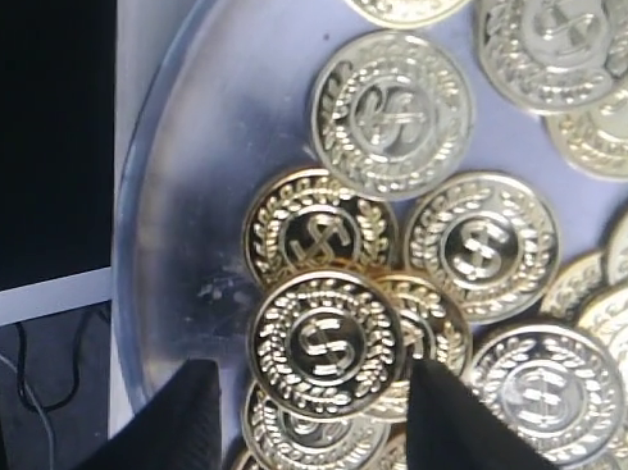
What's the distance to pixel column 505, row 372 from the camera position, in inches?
5.5 inches
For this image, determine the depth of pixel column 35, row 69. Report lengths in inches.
11.5 inches
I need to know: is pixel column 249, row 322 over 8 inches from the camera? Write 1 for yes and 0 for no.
0
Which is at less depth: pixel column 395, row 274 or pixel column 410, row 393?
pixel column 410, row 393
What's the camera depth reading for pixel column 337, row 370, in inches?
5.4 inches
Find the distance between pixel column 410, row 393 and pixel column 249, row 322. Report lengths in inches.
1.6 inches
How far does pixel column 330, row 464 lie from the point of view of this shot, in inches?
5.6 inches
